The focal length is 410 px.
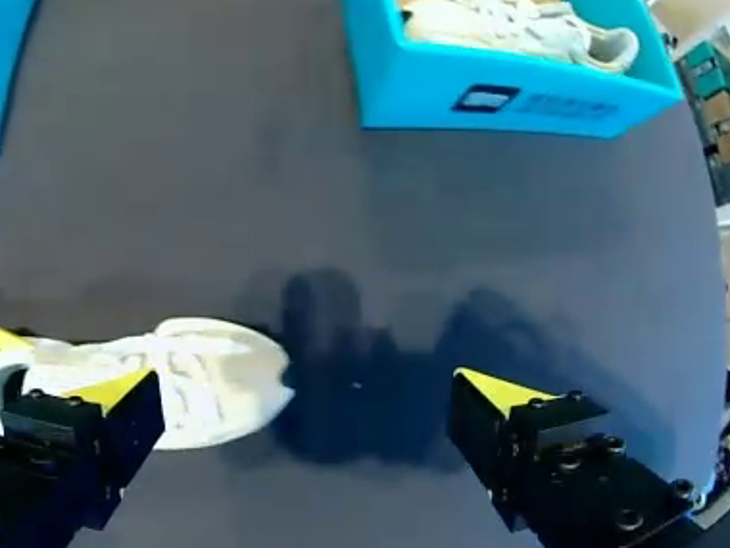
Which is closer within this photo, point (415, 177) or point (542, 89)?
point (542, 89)

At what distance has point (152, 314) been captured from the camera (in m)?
0.326

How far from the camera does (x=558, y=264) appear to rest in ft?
1.389

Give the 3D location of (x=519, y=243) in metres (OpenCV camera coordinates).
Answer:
(0.167, -0.029, 0.413)

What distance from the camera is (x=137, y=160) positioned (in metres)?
0.330

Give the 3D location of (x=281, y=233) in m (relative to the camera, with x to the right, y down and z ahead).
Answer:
(-0.075, -0.036, 0.358)

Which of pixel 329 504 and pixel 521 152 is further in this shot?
pixel 521 152

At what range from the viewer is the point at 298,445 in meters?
0.348

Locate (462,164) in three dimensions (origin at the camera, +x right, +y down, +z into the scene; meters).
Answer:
(0.103, -0.111, 0.404)

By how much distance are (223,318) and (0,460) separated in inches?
11.83

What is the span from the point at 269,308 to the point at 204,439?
0.422 ft

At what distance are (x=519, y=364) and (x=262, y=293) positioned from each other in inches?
10.74

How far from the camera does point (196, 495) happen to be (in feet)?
1.055

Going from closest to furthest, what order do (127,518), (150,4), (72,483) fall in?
(72,483) < (127,518) < (150,4)

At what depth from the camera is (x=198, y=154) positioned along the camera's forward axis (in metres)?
0.345

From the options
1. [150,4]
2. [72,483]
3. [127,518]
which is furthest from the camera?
[150,4]

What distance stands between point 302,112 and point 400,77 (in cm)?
12.2

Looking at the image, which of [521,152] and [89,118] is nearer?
[89,118]

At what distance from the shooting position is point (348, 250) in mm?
371

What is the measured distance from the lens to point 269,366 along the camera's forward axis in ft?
0.941

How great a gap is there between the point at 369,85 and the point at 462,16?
126 mm

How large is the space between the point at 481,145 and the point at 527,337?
21.1 centimetres

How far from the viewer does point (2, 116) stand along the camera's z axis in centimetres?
29.1
